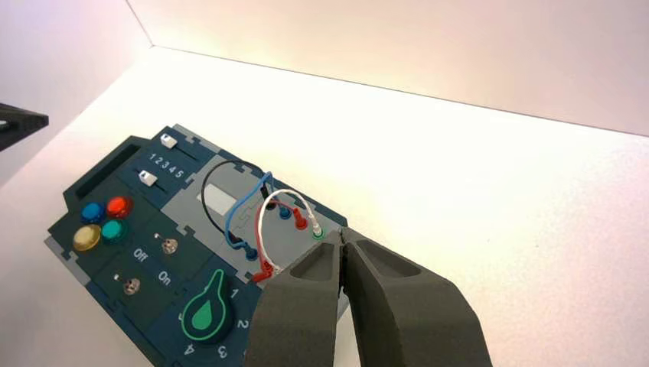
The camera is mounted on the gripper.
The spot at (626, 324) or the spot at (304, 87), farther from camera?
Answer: The spot at (304, 87).
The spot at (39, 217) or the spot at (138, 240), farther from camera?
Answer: The spot at (39, 217).
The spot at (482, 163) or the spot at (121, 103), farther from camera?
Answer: The spot at (121, 103).
